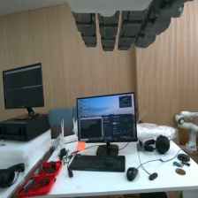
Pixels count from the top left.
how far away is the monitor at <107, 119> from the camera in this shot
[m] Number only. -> 1.104
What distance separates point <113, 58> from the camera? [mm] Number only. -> 2713
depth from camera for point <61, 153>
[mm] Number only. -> 1113
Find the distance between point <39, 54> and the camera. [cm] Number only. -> 283.2
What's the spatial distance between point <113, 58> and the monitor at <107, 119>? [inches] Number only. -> 71.6
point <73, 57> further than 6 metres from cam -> Nope.
